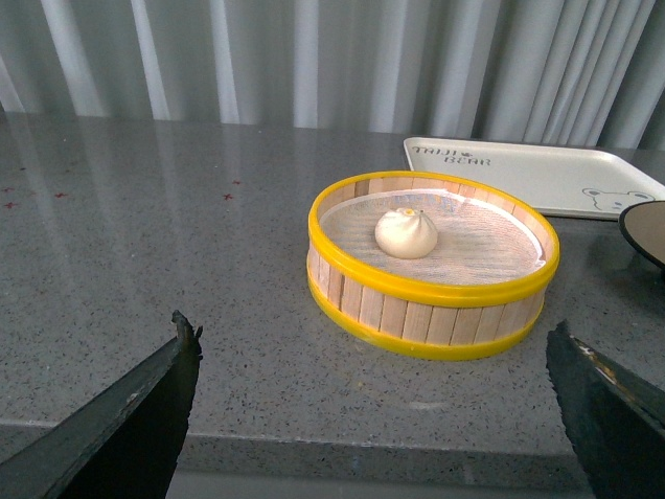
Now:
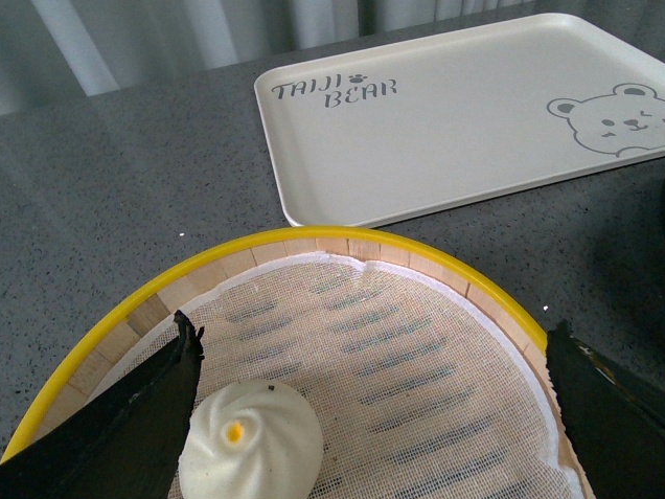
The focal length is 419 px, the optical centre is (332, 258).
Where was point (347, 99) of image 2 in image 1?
[458, 161]
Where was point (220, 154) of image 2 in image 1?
[379, 166]
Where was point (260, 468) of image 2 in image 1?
[417, 223]
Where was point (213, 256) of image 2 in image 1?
[397, 175]
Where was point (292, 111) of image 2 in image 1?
[423, 159]
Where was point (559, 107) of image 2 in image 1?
[590, 192]
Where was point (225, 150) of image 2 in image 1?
[382, 165]
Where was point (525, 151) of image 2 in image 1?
[562, 203]
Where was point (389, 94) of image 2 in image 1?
[484, 165]
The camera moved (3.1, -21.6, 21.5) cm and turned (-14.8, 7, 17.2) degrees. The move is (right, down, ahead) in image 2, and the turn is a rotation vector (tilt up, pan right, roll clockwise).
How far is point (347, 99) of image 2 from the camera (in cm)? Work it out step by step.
Match in image 1: (458, 161)
Lens distortion: small
Without the rotation = (458, 161) rotated by (14.8, -7, -17.2) degrees = (361, 13)
Parallax in y = 13 - 99 = -86 px
Pixels from centre = 13 - 258 = -245 px
Depth = (focal length * move down - pixels from centre * move ahead) / parallax = (419 * (-21.6) - (-245) * 21.5) / (-86) = (-9050.4 - (-5267.5)) / (-86) = -3782.9 / (-86) = 44.0 cm
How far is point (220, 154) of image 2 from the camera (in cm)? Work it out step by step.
Match in image 1: (379, 166)
Lens distortion: small
Without the rotation = (379, 166) rotated by (14.8, -7, -17.2) degrees = (281, 42)
Parallax in y = 42 - 154 = -112 px
Pixels from centre = 42 - 258 = -216 px
Depth = (focal length * move down - pixels from centre * move ahead) / parallax = (419 * (-21.6) - (-216) * 21.5) / (-112) = (-9050.4 - (-4644)) / (-112) = -4406.4 / (-112) = 39.3 cm
